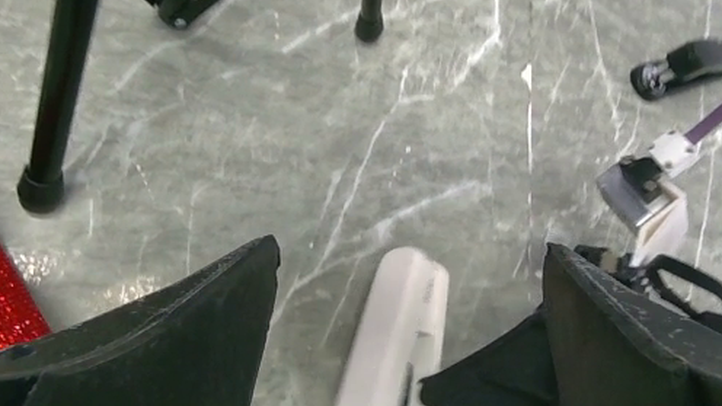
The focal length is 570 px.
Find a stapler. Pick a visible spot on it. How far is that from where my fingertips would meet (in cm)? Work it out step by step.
Where the fingertips would meet: at (409, 253), depth ≈ 14.9 cm
Stapler: at (396, 349), depth ≈ 30.8 cm
Ahead = object depth − fingertip depth = 30.8 − 14.9 = 15.9 cm
Right of the fingertips ≈ -1.3 cm
Down from the fingertips ≈ 7.1 cm
Straight-line distance = √(ahead² + right² + down²) = √(15.9² + (-1.3)² + 7.1²) = 17.5 cm
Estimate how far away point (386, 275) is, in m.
0.332
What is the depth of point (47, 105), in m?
0.222
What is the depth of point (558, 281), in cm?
13.2
